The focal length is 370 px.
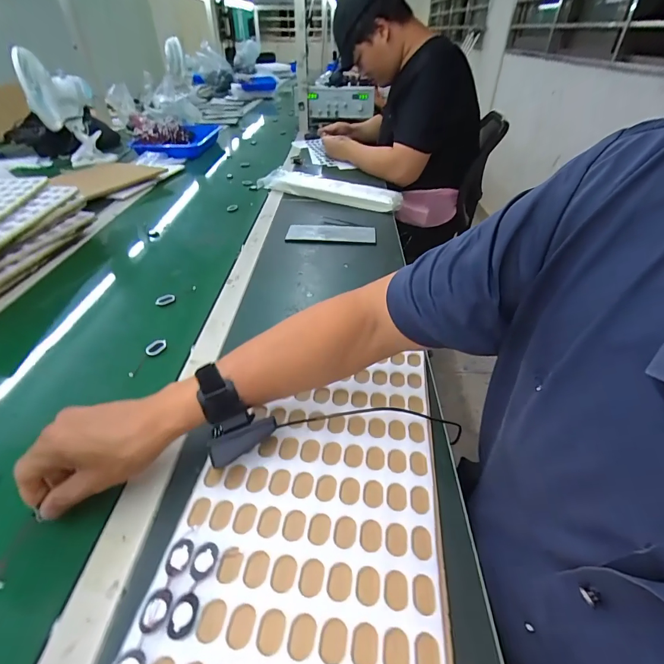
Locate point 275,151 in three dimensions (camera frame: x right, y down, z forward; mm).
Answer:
(-208, -660, 1356)

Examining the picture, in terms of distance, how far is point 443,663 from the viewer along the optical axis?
264 mm

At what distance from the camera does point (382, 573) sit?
0.308 m

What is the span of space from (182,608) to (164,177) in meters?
1.122

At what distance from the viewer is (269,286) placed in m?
0.635

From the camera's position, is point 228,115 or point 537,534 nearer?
point 537,534

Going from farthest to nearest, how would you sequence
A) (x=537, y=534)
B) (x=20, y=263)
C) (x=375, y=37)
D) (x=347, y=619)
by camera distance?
(x=375, y=37)
(x=20, y=263)
(x=347, y=619)
(x=537, y=534)

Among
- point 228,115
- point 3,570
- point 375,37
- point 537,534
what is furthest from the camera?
point 228,115

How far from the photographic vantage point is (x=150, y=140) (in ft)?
4.013

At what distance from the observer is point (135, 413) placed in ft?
1.111

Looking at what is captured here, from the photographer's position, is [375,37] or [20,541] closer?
[20,541]

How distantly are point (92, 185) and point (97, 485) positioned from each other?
1.100 m

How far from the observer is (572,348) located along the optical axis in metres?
0.208

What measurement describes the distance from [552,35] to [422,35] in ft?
3.891

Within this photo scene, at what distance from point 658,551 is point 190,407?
32.8 centimetres

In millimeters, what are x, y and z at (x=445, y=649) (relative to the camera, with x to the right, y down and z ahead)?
(82, 231, 269)

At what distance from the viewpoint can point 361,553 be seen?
31.9cm

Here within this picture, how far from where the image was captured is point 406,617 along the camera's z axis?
0.284 m

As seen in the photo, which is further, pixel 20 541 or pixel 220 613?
pixel 20 541

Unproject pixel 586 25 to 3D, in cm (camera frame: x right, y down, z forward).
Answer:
(116.4, -140.3, 169.5)

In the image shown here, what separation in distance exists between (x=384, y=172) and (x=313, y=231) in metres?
0.404

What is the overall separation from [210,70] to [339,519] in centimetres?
281.4

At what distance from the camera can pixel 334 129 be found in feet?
4.279
